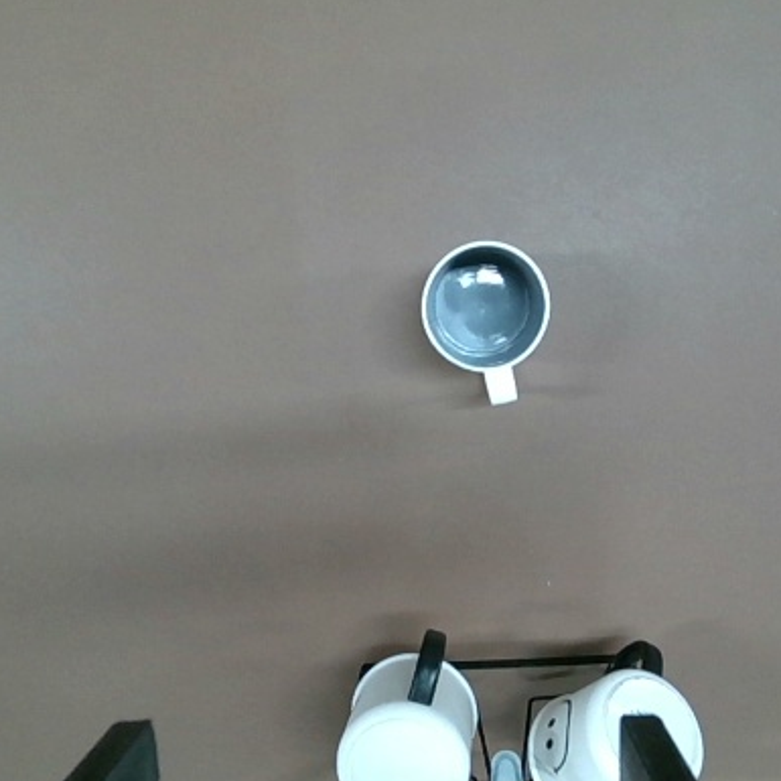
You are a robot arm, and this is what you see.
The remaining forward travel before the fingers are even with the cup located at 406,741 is 12.5 in.
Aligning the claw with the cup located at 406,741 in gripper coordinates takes 0.3 in left and 6.5 in down.
